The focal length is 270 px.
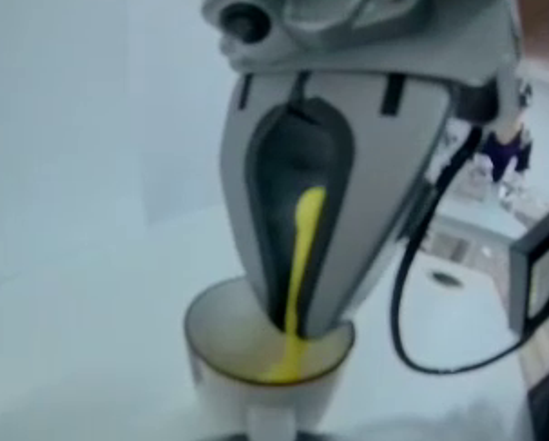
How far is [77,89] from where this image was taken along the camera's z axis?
355mm

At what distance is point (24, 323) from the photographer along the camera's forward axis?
213 millimetres

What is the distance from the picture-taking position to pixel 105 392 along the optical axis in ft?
0.505

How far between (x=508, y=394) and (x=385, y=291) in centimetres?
18.9

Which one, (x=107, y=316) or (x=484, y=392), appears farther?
(x=107, y=316)

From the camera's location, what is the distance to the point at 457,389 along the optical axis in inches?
7.16

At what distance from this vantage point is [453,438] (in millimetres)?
136

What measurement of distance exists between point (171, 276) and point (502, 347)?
415 mm

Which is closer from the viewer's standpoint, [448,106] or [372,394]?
[448,106]

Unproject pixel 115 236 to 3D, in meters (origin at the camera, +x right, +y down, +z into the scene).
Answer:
(-0.280, 0.018, 0.446)

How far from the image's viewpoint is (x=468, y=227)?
2.962 feet

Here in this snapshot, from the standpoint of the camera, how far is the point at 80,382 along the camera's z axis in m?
0.159

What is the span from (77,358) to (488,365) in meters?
0.395

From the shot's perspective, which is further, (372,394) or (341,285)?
(372,394)

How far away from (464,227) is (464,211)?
21.0 centimetres

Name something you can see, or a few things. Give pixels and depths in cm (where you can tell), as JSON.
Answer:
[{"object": "black cable", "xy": [397, 291]}, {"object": "cup", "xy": [270, 358]}, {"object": "brush", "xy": [308, 213], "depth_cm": 11.9}]

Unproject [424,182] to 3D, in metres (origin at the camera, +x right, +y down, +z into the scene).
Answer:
(0.054, -0.016, 0.096)

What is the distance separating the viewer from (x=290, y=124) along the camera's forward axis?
134mm
